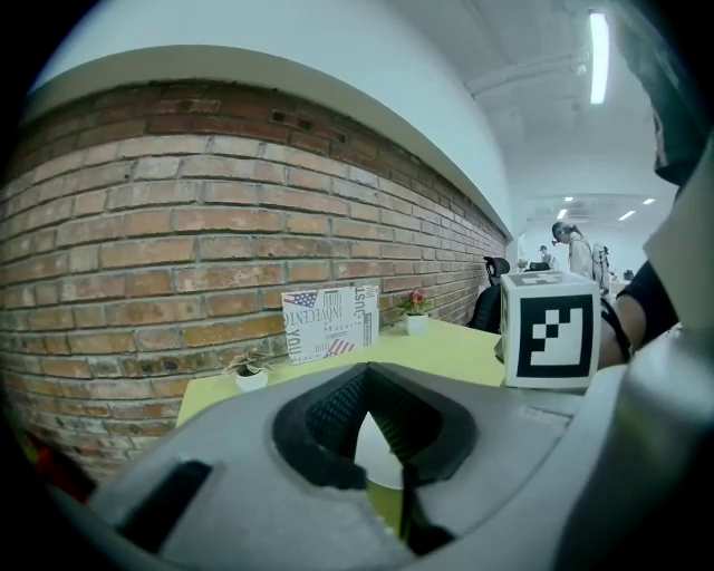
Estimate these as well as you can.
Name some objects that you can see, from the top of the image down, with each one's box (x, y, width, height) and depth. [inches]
1. black office chair: [469, 257, 41, 76]; 28.4 in
2. printed placemat board: [282, 286, 97, 79]; 15.2 in
3. white potted plant: [398, 289, 36, 46]; 20.3 in
4. white potted plant: [223, 348, 49, 45]; 9.2 in

